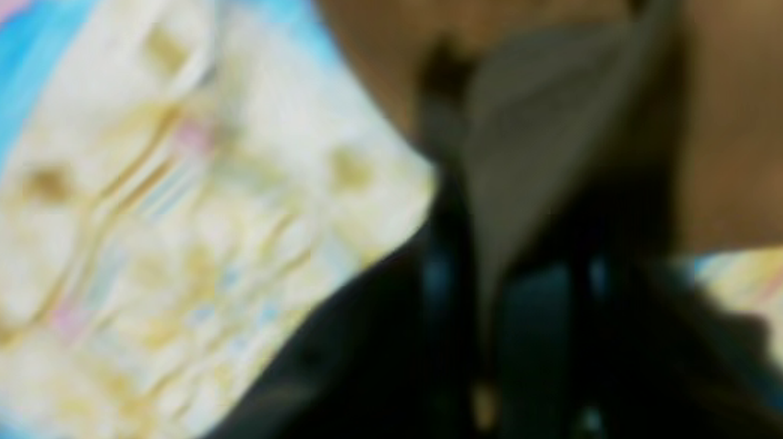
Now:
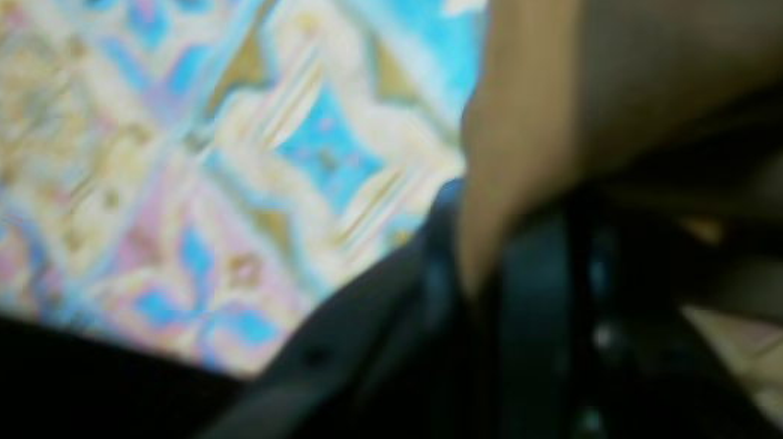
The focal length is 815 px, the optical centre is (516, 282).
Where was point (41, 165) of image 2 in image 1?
out of view
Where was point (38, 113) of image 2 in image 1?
out of view
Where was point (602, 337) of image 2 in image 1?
on the gripper
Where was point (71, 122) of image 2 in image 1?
out of view
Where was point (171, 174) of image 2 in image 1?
out of view
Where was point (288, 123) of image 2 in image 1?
out of view
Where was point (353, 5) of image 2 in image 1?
out of view
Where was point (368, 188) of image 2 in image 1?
out of view
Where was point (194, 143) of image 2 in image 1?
out of view
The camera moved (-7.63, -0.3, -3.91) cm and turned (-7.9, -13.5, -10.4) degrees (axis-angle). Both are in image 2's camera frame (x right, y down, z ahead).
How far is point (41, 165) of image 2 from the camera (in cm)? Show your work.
In image 1: out of view, so can't triangulate
Depth by eye ~ 29.4 cm
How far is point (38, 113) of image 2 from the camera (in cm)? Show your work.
In image 1: out of view, so can't triangulate
Depth by eye ~ 28.4 cm
